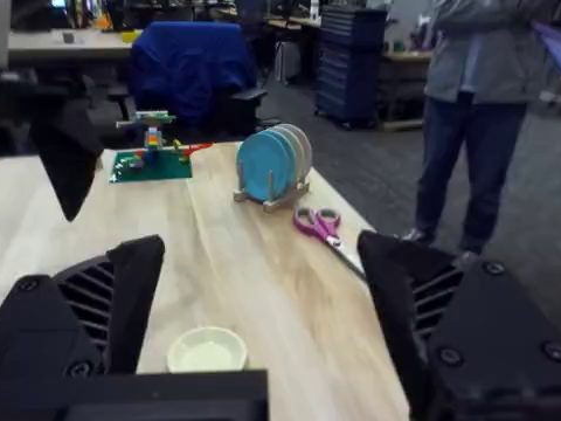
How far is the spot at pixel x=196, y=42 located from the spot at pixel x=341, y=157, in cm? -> 164.2 centimetres
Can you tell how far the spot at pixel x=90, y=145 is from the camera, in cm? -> 36.2 centimetres
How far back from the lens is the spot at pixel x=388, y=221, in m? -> 2.474 metres
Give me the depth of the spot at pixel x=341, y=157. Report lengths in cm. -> 337.7 centimetres
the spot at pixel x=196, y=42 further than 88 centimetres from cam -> yes
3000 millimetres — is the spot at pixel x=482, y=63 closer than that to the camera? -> yes
